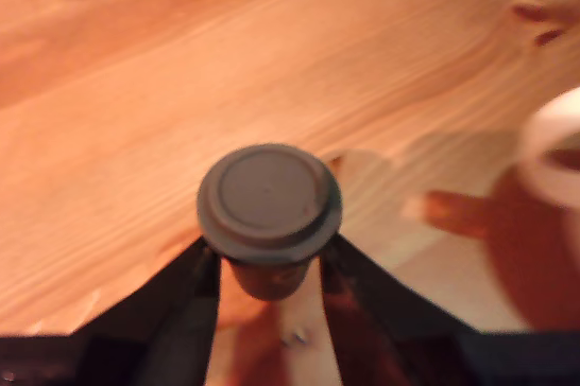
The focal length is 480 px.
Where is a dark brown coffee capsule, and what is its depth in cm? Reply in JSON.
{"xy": [268, 205], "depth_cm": 11.8}
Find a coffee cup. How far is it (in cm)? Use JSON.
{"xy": [558, 153], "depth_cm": 19.2}
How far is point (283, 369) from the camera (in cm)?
15.1
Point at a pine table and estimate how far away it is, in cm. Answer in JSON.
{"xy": [118, 89], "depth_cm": 21.0}
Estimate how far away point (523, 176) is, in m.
0.187
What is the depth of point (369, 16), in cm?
23.5
